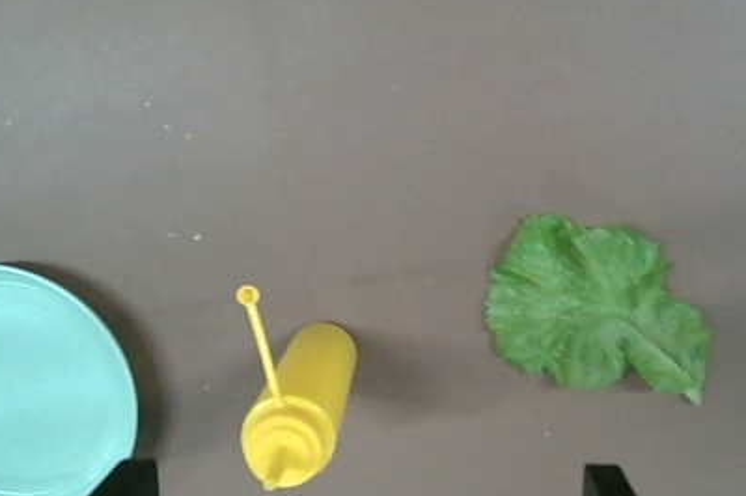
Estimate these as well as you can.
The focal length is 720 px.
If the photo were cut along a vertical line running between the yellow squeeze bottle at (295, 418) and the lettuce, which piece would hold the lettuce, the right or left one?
right
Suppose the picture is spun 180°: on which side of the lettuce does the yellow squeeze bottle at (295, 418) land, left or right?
right
